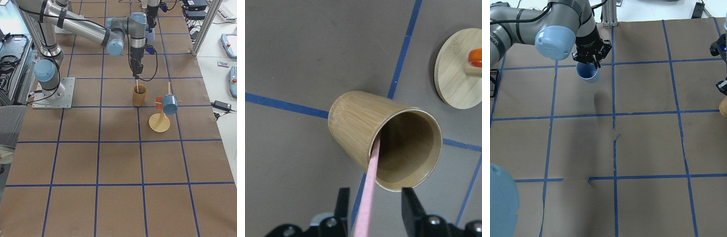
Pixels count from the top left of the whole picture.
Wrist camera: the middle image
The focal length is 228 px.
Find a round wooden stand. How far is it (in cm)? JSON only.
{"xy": [457, 69], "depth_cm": 35.6}
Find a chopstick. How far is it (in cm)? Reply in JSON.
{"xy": [370, 183], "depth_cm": 16.0}
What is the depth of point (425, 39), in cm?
33.5
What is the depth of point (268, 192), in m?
0.299
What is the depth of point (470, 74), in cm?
35.8
